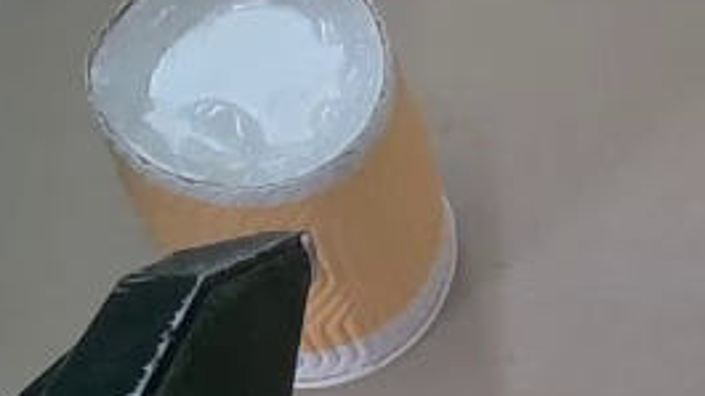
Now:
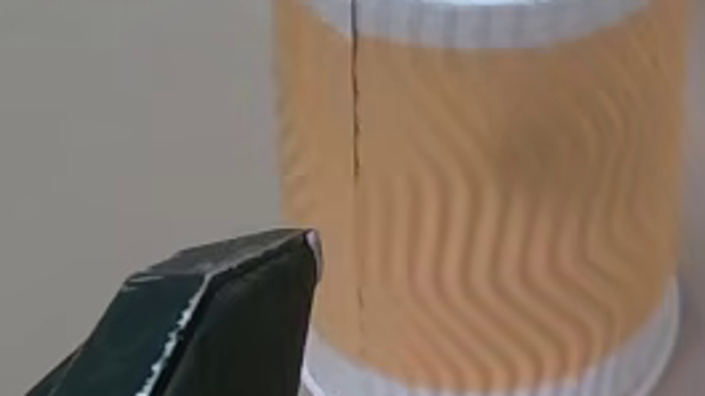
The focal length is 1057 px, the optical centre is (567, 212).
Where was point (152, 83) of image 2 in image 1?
out of view
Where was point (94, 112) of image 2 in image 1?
out of view
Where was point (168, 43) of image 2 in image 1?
out of view
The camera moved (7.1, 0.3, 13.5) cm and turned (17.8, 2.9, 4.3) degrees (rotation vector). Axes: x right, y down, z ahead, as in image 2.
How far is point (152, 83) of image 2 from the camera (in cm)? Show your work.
In image 1: out of view, so can't triangulate
Estimated depth ≈ 23.0 cm
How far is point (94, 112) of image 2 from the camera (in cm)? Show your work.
In image 1: out of view, so can't triangulate
Estimated depth ≈ 22.3 cm
